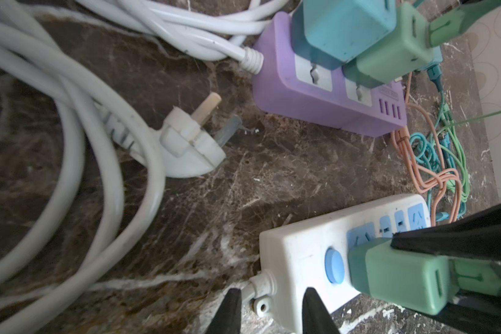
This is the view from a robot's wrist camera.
(1) Which would a tape measure from the camera show a bigger reading for, the loose white plug located at (x=186, y=143) or the purple power strip located at (x=323, y=104)?
Solution: the purple power strip
(2) At a constant speed, which of the purple power strip located at (x=323, y=104) or the loose white plug located at (x=186, y=143) would the camera reach sooner if heading straight for it?
Solution: the loose white plug
(3) If the image is cropped to the columns between its right edge and the purple power strip located at (x=323, y=104)'s center, is the loose white plug located at (x=186, y=143)'s center inside the crop?
Solution: no
(4) Split the photo with one vertical cut so the loose white plug located at (x=186, y=143) and the purple power strip located at (x=323, y=104) land in different parts: is the loose white plug located at (x=186, y=143) in the left or right part?
Solution: left
